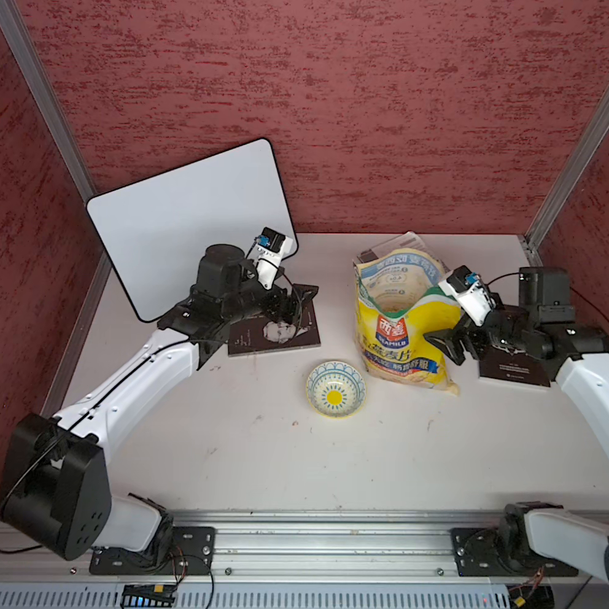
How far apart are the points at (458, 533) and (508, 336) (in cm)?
36.1
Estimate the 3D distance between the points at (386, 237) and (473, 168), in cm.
28.1
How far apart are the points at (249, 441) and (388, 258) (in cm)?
45.1
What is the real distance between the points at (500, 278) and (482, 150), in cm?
49.9
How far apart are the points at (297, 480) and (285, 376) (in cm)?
21.3
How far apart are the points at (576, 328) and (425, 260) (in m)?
0.314
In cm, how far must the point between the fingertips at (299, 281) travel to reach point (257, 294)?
12.5
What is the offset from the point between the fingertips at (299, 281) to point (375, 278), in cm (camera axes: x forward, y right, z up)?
6.1, 14.8, 0.5
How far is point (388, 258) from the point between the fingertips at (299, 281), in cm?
18.0
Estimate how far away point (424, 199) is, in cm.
117.6
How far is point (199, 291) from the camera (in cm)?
63.1
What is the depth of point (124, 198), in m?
0.879
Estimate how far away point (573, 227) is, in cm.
111.7
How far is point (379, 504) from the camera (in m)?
0.802
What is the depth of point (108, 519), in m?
0.474
